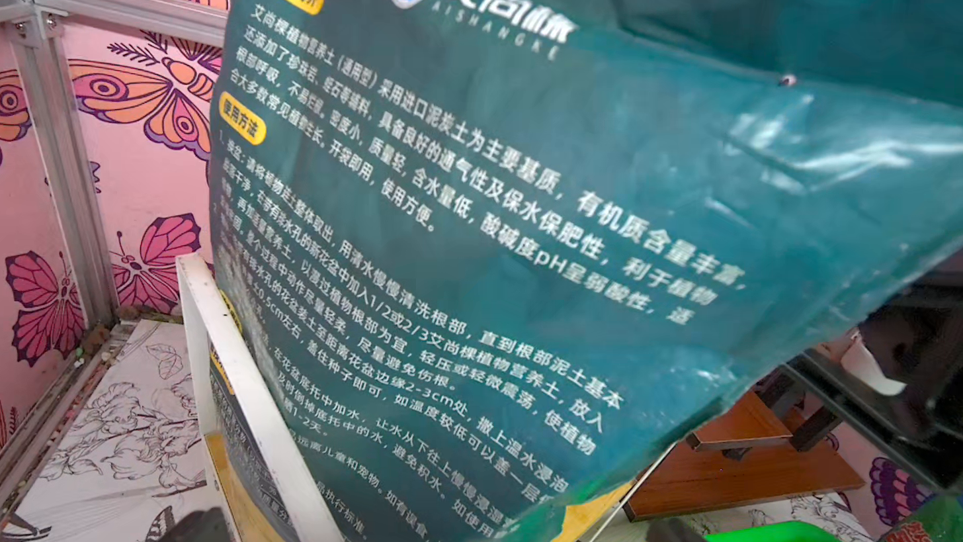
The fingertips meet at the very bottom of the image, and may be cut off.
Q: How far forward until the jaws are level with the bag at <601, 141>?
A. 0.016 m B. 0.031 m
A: B. 0.031 m
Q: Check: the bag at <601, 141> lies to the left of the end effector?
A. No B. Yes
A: A. No
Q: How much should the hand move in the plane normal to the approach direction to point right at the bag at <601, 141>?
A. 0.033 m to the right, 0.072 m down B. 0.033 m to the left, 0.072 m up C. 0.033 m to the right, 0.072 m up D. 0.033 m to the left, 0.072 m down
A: C. 0.033 m to the right, 0.072 m up
